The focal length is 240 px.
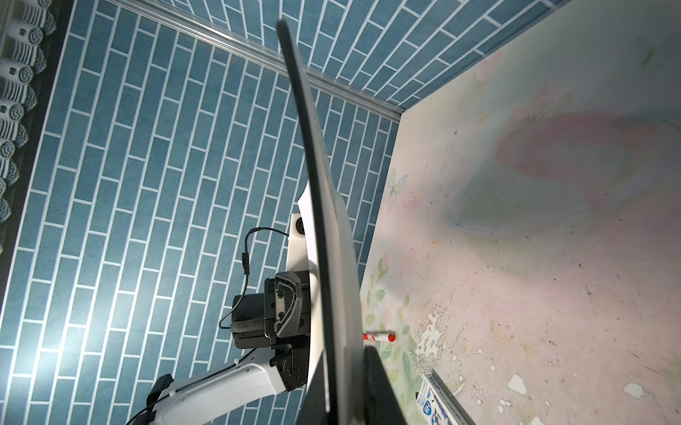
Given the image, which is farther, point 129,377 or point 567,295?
point 129,377

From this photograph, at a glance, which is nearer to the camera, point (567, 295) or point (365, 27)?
point (567, 295)

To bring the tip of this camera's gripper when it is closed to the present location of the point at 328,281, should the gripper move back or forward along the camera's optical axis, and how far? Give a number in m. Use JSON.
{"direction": "back", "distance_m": 0.035}

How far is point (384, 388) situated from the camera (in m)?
0.067

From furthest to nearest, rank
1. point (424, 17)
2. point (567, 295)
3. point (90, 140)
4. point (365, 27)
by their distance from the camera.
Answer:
point (90, 140)
point (365, 27)
point (424, 17)
point (567, 295)

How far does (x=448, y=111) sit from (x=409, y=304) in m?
0.390

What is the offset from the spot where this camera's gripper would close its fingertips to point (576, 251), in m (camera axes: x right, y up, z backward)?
(0.243, 0.023, -0.157)

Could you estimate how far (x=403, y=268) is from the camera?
540 mm

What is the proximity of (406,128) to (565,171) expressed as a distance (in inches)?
17.83

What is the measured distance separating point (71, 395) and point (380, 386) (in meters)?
0.940

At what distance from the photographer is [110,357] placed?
0.609 meters

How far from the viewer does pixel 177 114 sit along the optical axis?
61.1cm

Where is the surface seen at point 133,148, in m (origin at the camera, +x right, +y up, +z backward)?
(-0.524, 0.171, -0.590)

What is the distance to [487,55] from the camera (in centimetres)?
45.6

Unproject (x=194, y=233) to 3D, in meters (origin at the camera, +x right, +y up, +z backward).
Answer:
(-0.407, -0.027, -0.641)

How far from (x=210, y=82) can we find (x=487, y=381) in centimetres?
82.5

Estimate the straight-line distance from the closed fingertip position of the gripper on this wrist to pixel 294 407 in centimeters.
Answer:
85.4

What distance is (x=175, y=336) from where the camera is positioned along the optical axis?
648 mm

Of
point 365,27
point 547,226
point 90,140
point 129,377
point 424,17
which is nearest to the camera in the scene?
point 547,226

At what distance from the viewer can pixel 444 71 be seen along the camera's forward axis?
0.547 meters

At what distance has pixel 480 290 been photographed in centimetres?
34.7

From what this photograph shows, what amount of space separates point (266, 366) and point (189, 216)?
475 millimetres

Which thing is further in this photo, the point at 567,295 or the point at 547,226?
the point at 547,226

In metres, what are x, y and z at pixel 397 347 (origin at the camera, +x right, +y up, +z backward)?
(0.107, -0.246, -0.504)

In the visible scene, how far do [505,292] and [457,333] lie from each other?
10.1 centimetres

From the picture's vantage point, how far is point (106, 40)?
0.562 meters

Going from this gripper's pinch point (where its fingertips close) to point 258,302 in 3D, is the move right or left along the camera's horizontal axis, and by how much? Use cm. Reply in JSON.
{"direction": "left", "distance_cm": 11.8}
